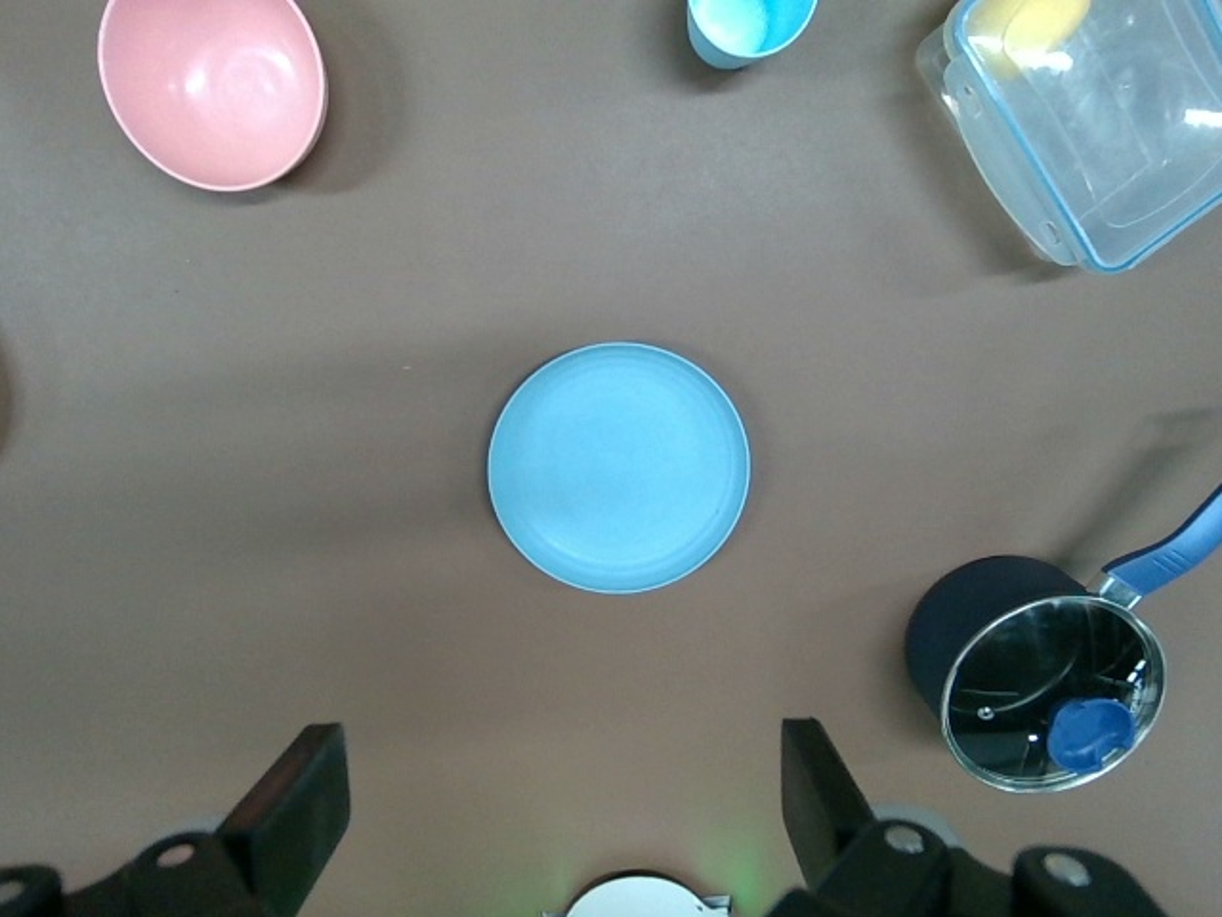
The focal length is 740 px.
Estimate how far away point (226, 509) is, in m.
0.583
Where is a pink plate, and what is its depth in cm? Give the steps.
Position in the image: (214, 85)
Opposite edges: (107, 95), (325, 95)
Size in pixels = 325 − 107 = 218 px
Physical size ≈ 13.2 cm
Distance = focal length × physical size / size in pixels = 740 × 13.2 / 218 = 44.8 cm
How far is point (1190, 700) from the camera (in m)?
0.648
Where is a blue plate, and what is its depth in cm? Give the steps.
Position in the image: (617, 457)
Opposite edges: (489, 468), (749, 468)
Size in pixels = 749 − 489 = 260 px
Physical size ≈ 20.0 cm
Distance = focal length × physical size / size in pixels = 740 × 20.0 / 260 = 56.9 cm
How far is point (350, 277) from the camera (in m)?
0.536
